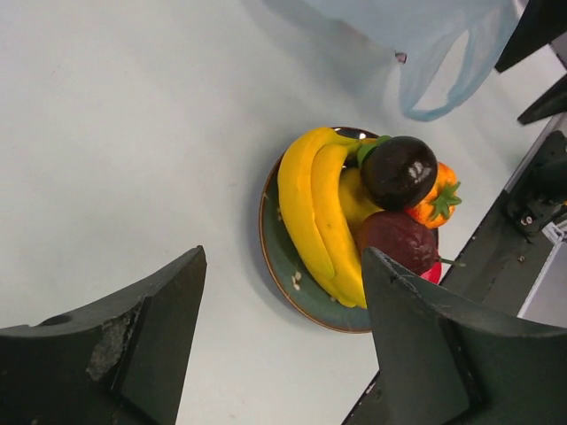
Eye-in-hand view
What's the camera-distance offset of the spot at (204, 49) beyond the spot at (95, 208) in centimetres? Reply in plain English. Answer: 5.8 cm more distance.
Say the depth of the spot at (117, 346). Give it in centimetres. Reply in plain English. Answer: Its depth is about 7.2 cm.
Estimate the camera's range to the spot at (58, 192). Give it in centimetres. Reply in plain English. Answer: That's 29.1 cm.
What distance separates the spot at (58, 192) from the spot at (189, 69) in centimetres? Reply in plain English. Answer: roughly 16.9 cm
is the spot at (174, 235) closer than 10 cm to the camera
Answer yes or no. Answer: no
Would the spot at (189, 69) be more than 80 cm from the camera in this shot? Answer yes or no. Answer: no
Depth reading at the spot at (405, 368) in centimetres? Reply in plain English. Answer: Depth: 9.8 cm.
